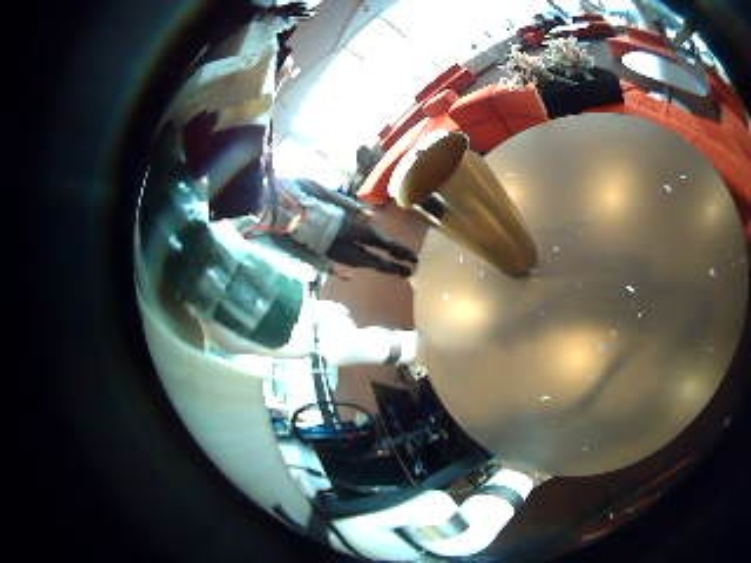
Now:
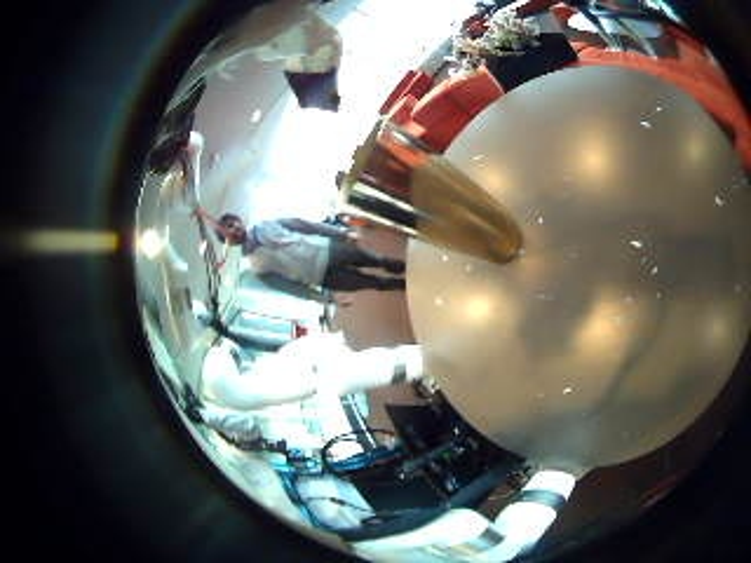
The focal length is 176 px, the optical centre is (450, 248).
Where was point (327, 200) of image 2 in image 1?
[345, 170]
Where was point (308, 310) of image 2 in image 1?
[304, 274]
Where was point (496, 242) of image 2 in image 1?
[512, 257]
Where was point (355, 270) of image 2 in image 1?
[361, 247]
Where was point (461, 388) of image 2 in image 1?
[450, 381]
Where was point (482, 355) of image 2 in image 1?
[476, 354]
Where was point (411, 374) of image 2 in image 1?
[402, 358]
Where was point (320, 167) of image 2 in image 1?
[344, 137]
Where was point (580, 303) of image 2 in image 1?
[573, 327]
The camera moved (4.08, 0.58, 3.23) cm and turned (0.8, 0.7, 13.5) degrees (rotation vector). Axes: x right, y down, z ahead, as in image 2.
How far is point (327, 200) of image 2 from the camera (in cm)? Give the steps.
Match in image 1: (345, 170)
Lens distortion: too large to triangulate
Depth ≈ 423.0 cm
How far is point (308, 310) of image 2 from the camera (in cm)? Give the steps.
Match in image 1: (304, 274)
Lens distortion: too large to triangulate
Depth ≈ 344.8 cm
